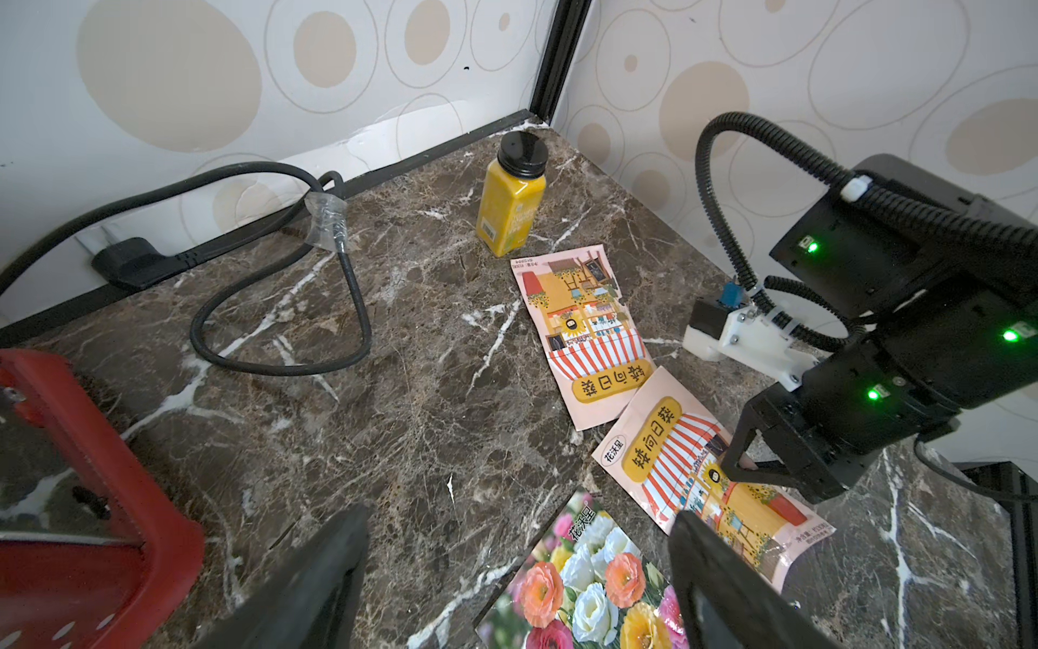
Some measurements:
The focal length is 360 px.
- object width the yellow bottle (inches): 2.1
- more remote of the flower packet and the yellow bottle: yellow bottle
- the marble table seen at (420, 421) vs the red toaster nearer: red toaster
